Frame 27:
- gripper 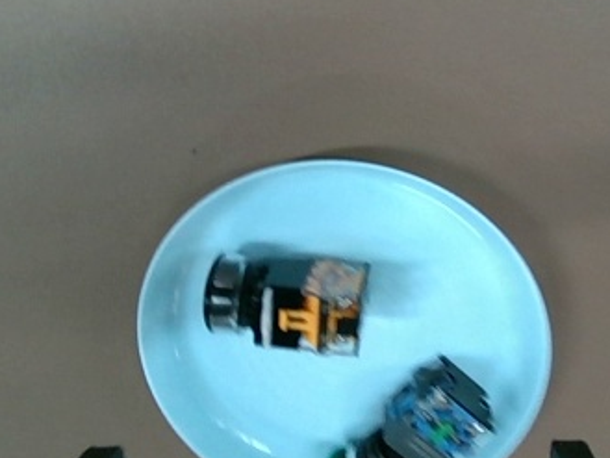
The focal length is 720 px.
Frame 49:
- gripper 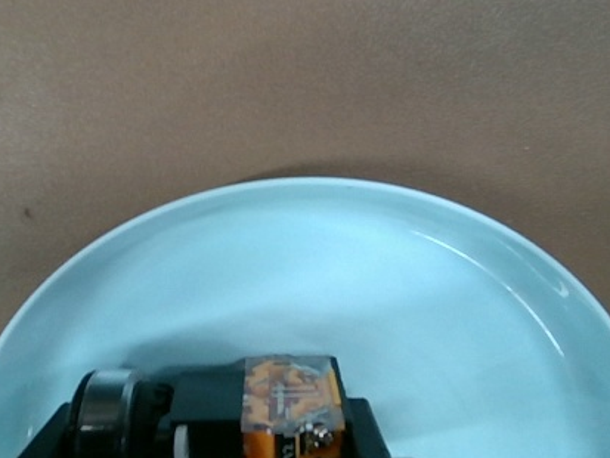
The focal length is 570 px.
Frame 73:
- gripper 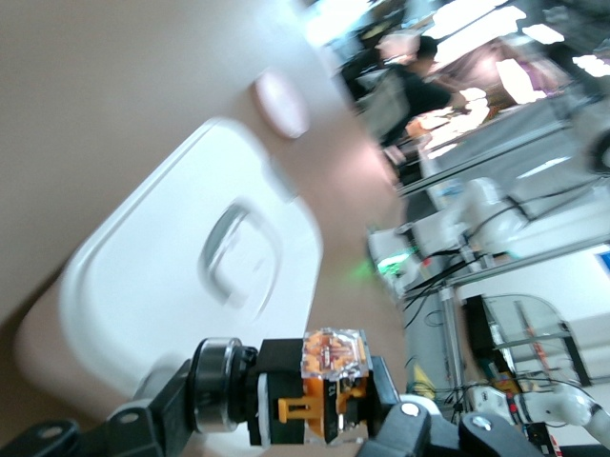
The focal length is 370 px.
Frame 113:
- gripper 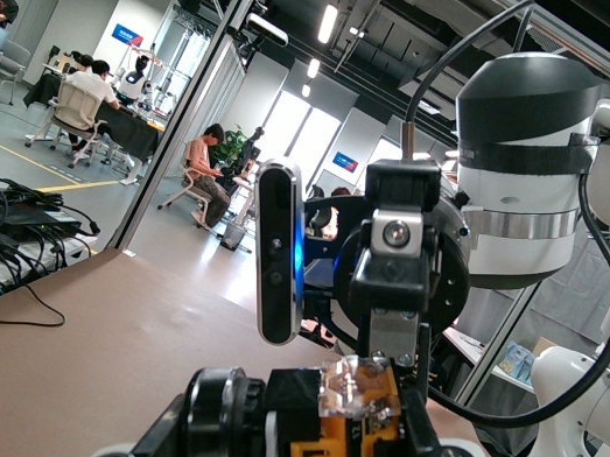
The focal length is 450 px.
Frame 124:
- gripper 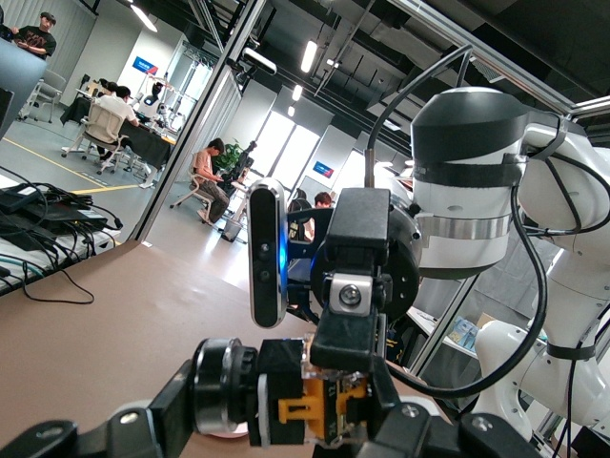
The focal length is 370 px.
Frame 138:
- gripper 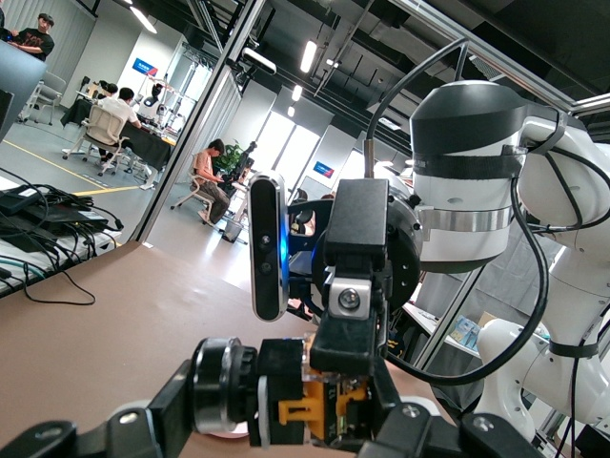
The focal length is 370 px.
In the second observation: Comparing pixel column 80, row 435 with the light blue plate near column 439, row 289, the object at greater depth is the light blue plate near column 439, row 289.
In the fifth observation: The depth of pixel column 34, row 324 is 27 inches.
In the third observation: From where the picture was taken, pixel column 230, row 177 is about 17 inches away.
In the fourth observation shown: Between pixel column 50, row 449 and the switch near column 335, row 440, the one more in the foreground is the switch near column 335, row 440.
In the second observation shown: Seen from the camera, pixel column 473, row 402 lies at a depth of 6 inches.
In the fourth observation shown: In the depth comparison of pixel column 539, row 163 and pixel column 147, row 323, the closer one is pixel column 539, row 163.
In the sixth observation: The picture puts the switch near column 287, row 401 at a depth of 5 inches.
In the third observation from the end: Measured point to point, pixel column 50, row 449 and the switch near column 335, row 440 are 24 inches apart.
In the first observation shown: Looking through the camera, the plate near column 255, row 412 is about 14 inches away.
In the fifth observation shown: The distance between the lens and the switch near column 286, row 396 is 5 inches.
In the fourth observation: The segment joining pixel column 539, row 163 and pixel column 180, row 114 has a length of 46 inches.
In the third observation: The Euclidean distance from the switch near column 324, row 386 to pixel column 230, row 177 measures 13 inches.
